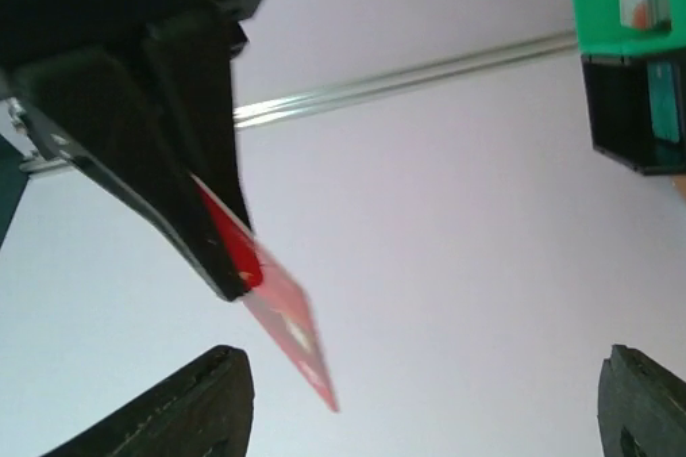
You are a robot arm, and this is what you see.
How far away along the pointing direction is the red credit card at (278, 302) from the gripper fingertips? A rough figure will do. 5 centimetres along the approach axis.
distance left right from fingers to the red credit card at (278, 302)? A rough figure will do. About 4 centimetres to the left, I think.
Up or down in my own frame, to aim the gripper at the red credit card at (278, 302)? Shift down.
